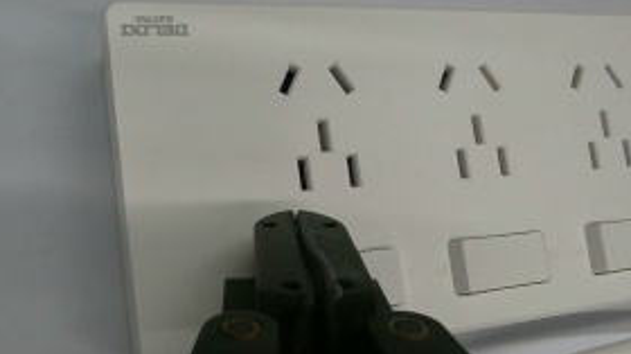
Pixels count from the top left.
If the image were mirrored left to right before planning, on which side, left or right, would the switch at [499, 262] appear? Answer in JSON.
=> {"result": "left"}
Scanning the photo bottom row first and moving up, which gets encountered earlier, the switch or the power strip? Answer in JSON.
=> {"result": "the switch"}
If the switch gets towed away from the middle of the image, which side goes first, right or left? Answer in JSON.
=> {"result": "right"}
